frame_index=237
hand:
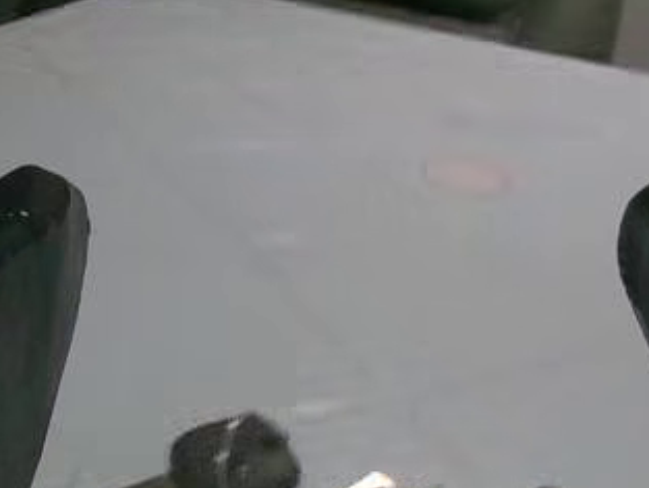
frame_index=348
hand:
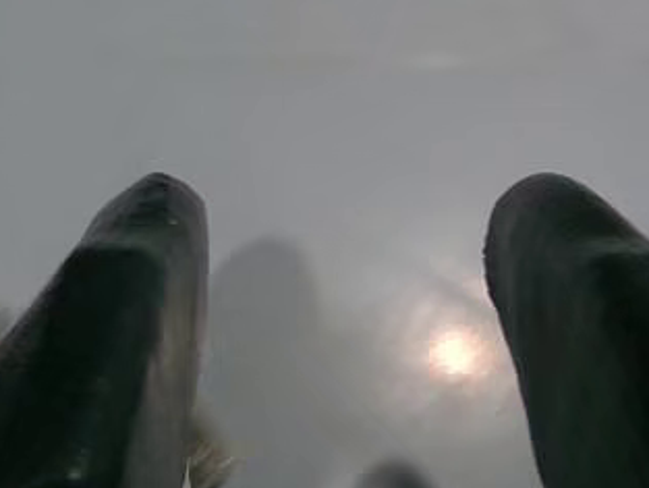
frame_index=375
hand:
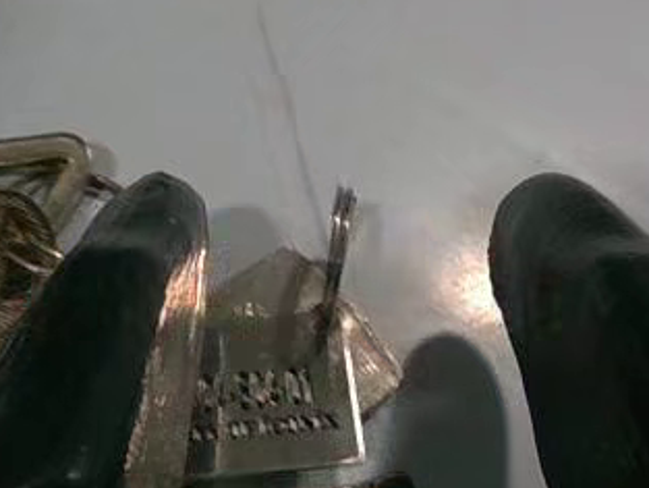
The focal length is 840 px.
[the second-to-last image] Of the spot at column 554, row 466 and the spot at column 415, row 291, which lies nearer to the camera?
spot at column 554, row 466
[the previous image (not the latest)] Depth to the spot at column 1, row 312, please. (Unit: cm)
12.2
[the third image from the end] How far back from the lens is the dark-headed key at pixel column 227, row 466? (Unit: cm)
22.8
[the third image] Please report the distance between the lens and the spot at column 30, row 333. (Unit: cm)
7.3
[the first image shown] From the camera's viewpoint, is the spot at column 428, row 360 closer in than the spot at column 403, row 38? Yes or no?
Yes.
